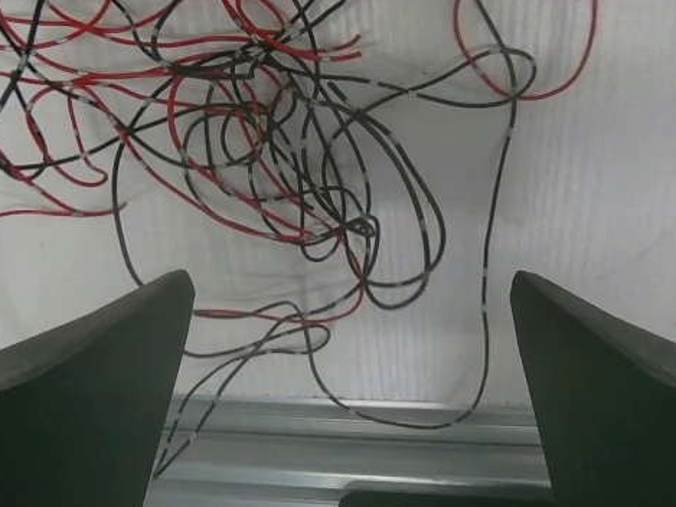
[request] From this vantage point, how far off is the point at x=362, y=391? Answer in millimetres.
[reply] about 233 mm
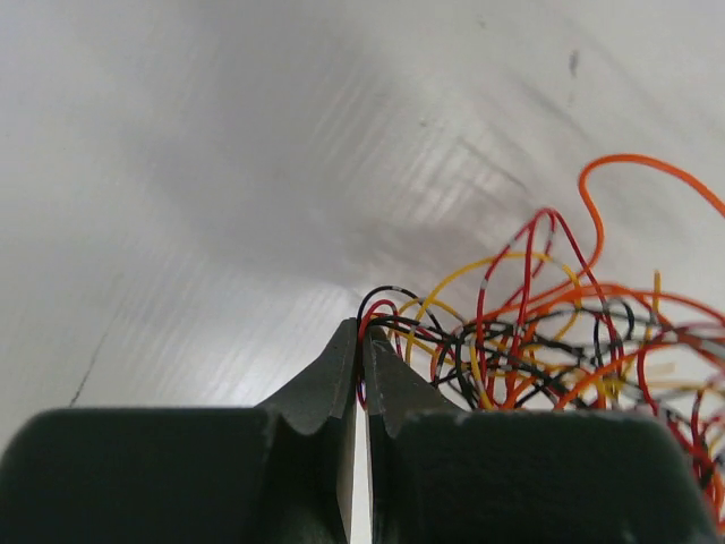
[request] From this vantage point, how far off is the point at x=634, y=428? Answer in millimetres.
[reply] about 31 mm
